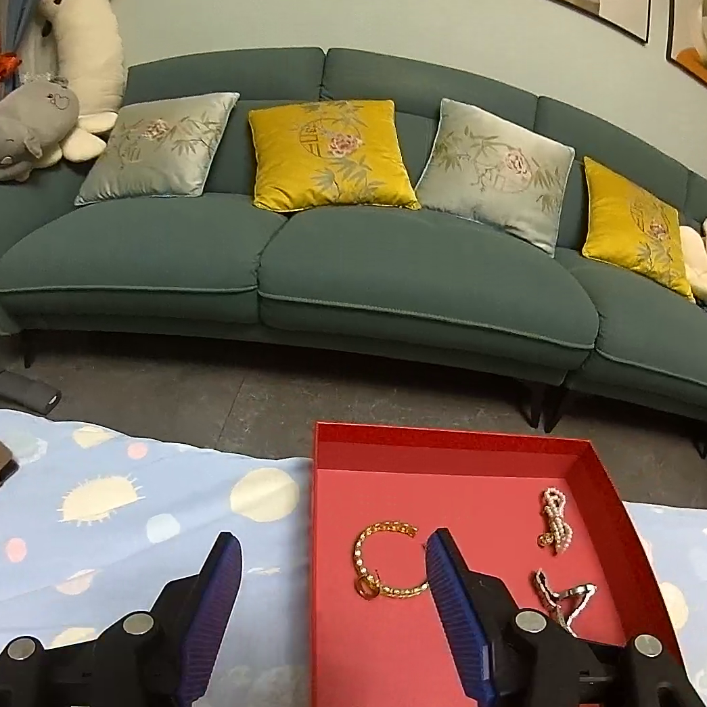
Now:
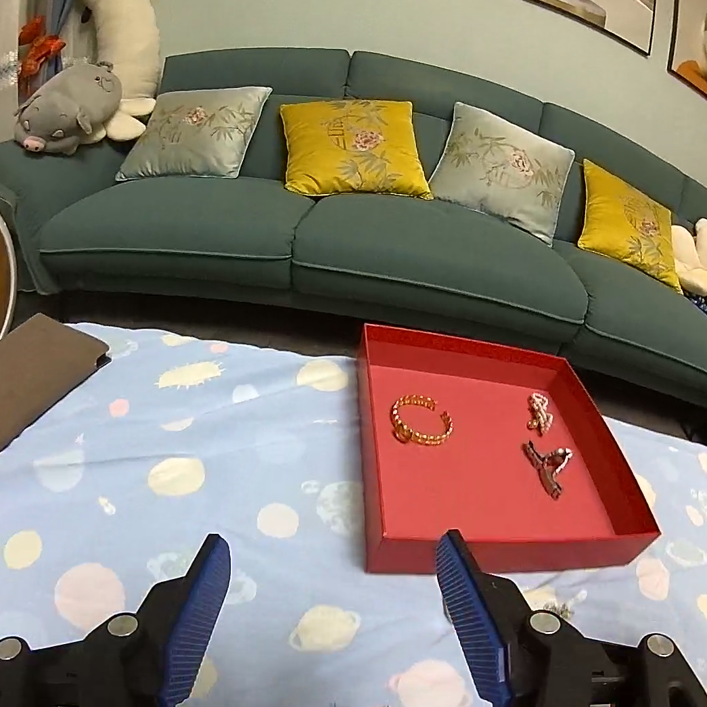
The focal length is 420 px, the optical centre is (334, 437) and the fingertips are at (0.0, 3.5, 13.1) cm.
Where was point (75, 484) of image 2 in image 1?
out of view
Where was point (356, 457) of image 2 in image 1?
[303, 626]
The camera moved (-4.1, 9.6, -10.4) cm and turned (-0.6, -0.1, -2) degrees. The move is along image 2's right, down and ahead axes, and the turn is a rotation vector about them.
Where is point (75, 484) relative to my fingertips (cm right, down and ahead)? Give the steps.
Same point in image 1: out of view, so can't triangulate
Depth ≈ 28.1 cm
Right of the camera ≈ -20.2 cm
Down from the camera ≈ 3.7 cm
From the fingertips = (right, down, depth) - fingertips = (-20.2, 3.7, 28.1) - (0.0, 3.5, 13.1) = (-20.2, 0.2, 15.0) cm
Would closing now pinch that exact spot? no
